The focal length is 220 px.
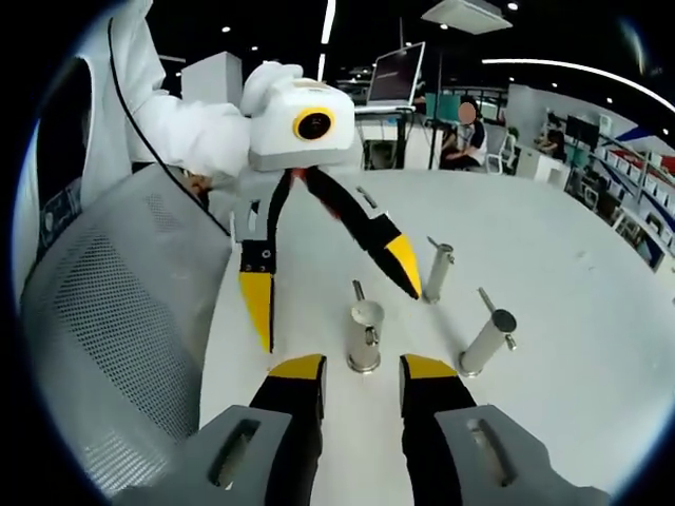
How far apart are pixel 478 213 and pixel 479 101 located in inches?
224.15

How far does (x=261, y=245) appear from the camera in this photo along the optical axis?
0.14m

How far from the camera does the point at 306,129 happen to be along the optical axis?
127mm

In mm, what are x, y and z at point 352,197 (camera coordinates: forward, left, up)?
(171, -1, 47)

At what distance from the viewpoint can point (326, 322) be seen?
194 mm

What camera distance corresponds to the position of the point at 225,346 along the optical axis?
0.17 m

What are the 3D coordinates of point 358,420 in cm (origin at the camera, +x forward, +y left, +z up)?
(12.5, -0.5, -11.1)

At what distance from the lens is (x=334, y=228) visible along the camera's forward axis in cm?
32.3

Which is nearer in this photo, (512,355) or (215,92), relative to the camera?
(512,355)

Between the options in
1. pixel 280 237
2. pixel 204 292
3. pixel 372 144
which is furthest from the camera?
pixel 372 144

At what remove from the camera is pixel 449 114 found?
1419mm

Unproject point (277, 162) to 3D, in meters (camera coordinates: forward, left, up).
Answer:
(0.146, 0.053, 0.069)

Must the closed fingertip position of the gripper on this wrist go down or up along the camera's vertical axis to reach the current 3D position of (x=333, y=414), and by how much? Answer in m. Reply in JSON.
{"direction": "down", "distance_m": 0.047}

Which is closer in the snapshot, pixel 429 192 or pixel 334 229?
pixel 334 229

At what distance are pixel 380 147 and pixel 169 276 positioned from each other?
2.58 meters

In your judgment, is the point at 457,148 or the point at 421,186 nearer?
the point at 421,186

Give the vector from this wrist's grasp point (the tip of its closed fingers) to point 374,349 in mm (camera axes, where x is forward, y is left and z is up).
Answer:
(14, -12, 1)

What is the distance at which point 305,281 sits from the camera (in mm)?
236

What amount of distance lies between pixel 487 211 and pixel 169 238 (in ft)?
1.71

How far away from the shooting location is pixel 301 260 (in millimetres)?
263

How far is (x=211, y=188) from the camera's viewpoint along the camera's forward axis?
86.8cm

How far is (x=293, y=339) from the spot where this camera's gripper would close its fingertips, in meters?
0.07

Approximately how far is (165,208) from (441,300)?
33.4cm

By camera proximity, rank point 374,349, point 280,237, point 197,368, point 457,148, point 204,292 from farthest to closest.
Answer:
point 457,148 > point 280,237 > point 204,292 > point 197,368 > point 374,349

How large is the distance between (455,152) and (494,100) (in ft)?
12.90

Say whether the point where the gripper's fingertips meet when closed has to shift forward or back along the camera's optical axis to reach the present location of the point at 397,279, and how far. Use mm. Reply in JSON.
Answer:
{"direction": "forward", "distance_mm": 42}

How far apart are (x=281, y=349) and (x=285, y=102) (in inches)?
7.19
